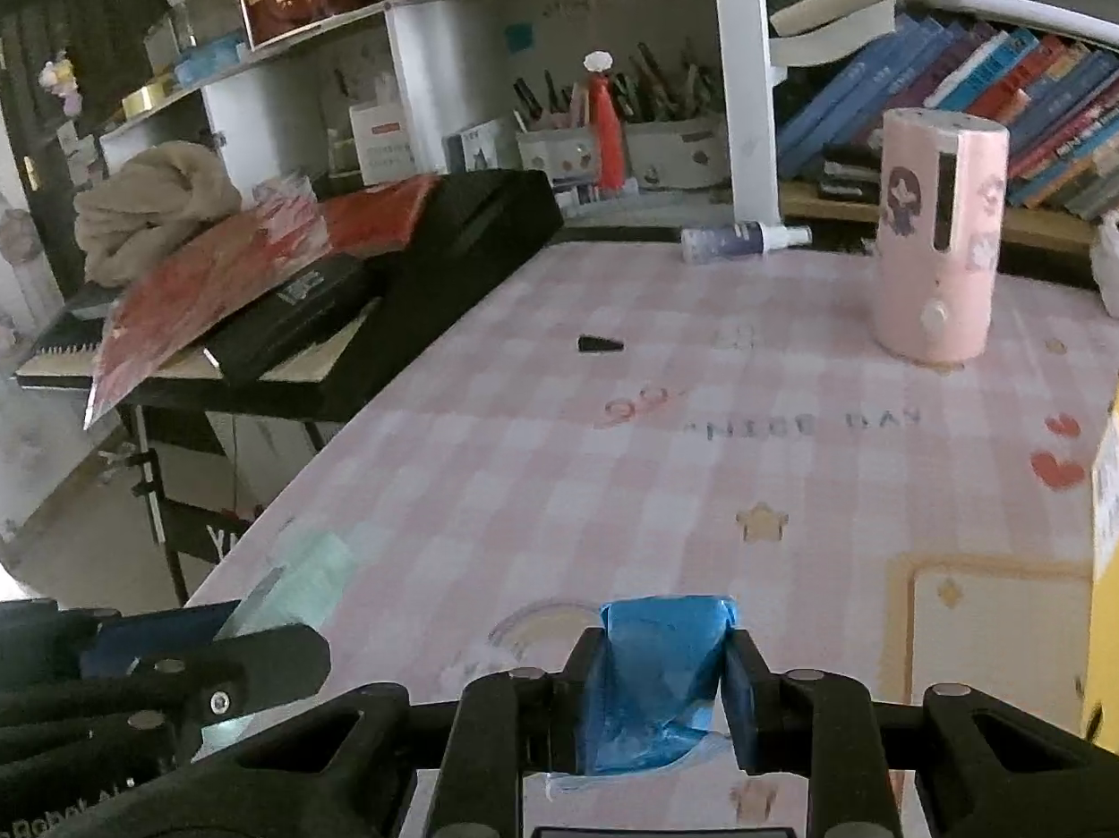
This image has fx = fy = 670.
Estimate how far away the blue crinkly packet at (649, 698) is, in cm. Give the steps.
Actual size ≈ 3.8 cm
Edge pixels: (632, 772), (673, 596)
Apparent size = √((673 − 632)² + (772 − 596)²) = 181 px
Distance from the camera = focal length × actual size / apparent size = 670 × 3.8 / 181 = 14.1 cm
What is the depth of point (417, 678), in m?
0.28
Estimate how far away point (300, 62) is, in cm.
85.3
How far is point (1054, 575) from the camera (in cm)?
28.2
